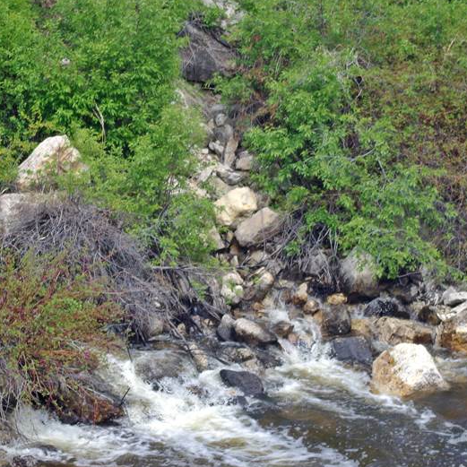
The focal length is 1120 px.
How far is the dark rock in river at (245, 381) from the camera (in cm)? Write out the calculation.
Edge pixels: (219, 370), (265, 394)
Physical size ≈ 42.2 cm
Size in the image = √((265 - 219)² + (394 - 370)²) = 52 px
Distance from the camera = focal length × physical size / size in the image = 1120 × 42.2 / 52 = 908.9 cm
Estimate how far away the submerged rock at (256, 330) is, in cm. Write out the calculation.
Edge pixels: (233, 327), (276, 339)
Physical size ≈ 39.3 cm
Size in the image = √((276 - 233)² + (339 - 327)²) = 45 px
Distance from the camera = focal length × physical size / size in the image = 1120 × 39.3 / 45 = 978.1 cm
